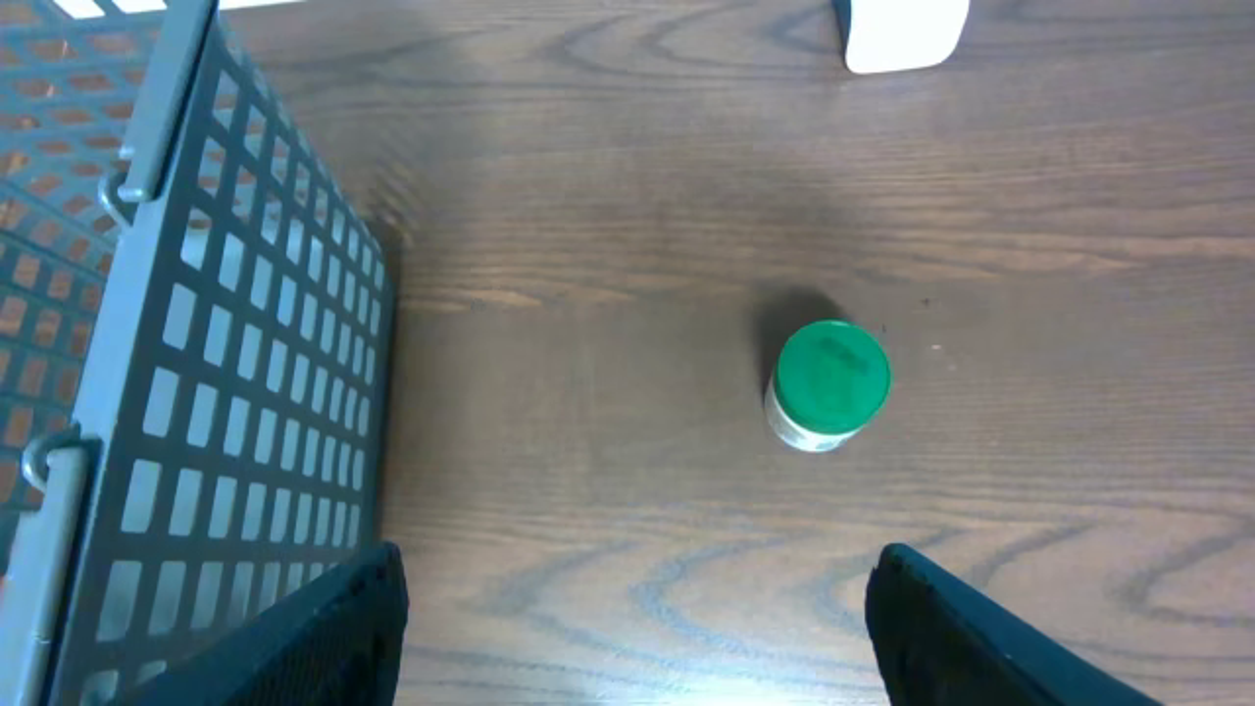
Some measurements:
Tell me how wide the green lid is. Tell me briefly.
The green lid: about 6.3 centimeters.
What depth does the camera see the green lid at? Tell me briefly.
Estimated at 37.2 centimeters.
